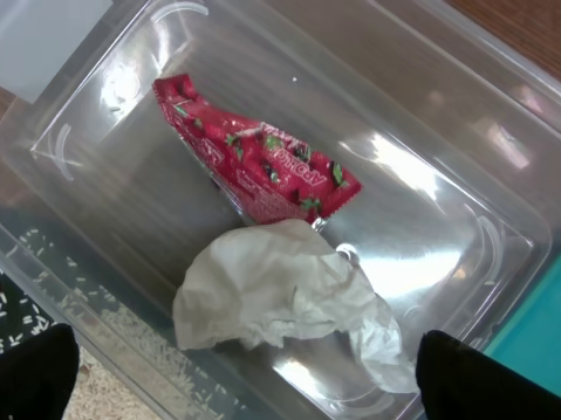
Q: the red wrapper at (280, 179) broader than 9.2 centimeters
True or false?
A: false
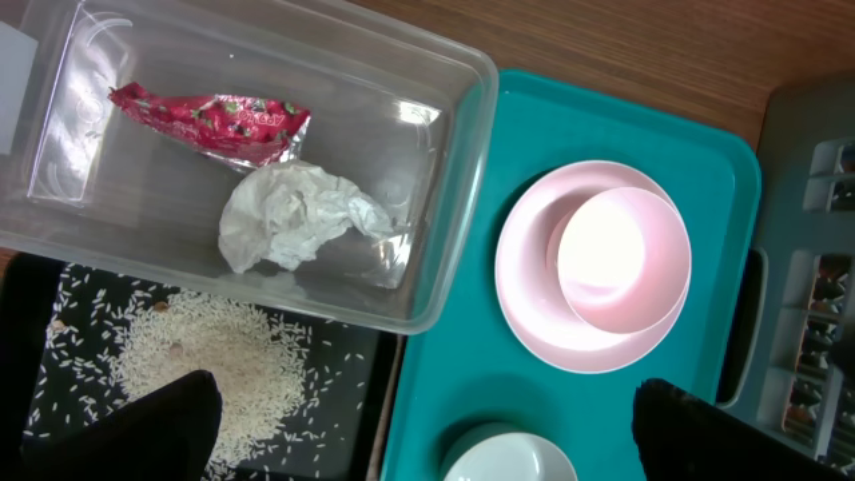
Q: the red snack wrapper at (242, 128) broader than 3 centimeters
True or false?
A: true
